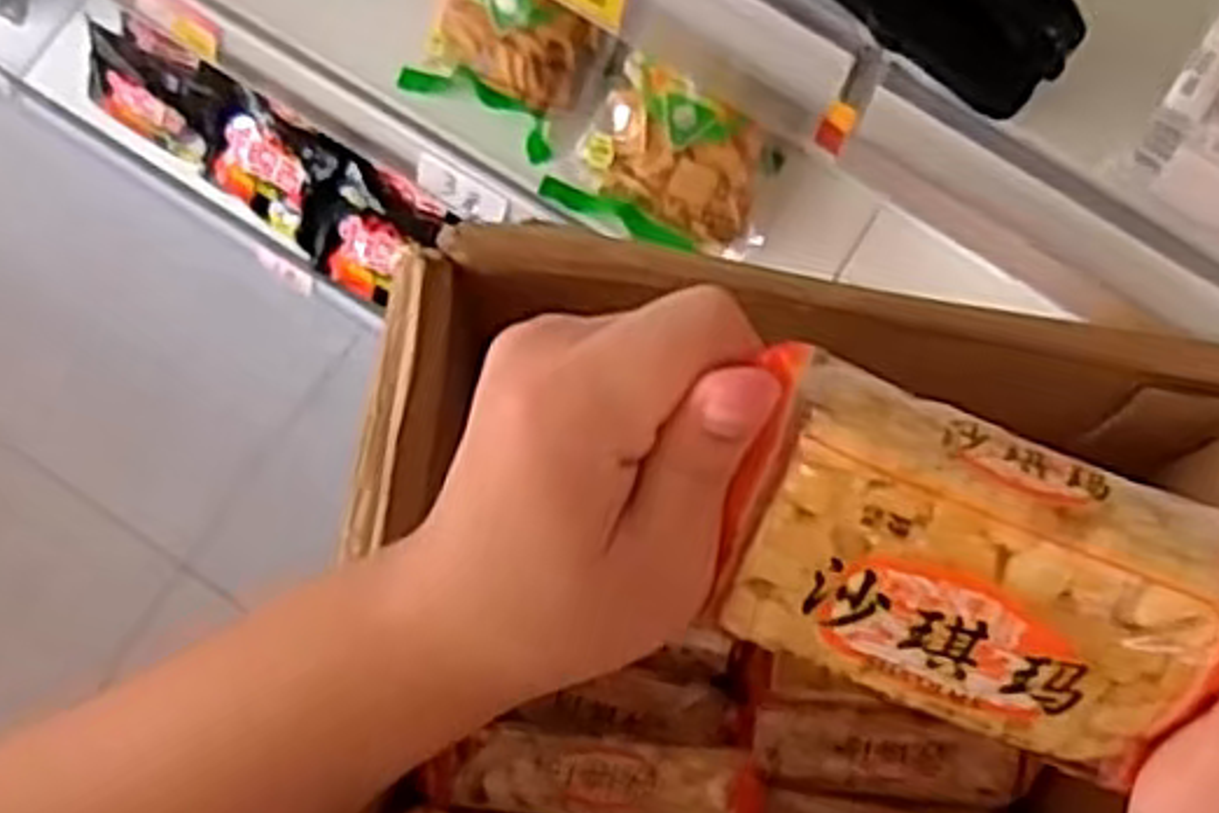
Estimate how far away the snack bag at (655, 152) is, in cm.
89.7
